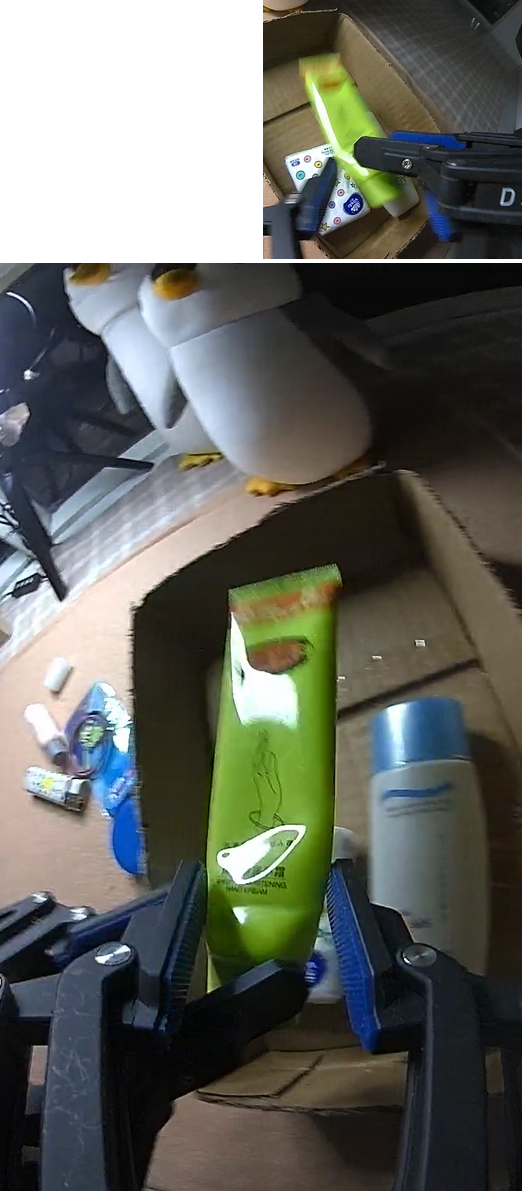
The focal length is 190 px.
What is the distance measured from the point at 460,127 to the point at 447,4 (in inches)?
29.35

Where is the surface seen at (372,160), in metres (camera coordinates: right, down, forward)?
(-0.011, 0.018, 0.108)

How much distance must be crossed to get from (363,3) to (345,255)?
0.48 m

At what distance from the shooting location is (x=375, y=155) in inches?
4.21

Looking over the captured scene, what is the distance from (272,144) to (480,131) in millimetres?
396

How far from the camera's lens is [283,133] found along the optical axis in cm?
18.1

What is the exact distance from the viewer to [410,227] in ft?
0.54

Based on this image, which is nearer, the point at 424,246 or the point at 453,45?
the point at 424,246

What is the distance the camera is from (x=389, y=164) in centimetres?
10.0

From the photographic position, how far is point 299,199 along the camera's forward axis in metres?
0.08

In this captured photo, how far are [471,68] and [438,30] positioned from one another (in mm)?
156

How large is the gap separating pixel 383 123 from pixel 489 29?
4.111 ft

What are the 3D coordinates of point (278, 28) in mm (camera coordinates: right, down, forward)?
(-132, -115, 170)

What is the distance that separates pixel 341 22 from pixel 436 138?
0.668ft

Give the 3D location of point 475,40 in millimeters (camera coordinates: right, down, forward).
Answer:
(368, -374, 702)

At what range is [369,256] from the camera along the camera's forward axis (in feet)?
0.48

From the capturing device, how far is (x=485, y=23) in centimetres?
104.8

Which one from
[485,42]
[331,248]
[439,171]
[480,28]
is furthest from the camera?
[480,28]

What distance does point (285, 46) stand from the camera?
0.20 meters

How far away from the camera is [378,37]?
0.34m

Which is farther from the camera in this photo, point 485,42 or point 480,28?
point 480,28

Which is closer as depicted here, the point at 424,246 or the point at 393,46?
the point at 424,246

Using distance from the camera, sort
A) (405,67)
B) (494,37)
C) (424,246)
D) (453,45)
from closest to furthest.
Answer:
(424,246) < (405,67) < (453,45) < (494,37)
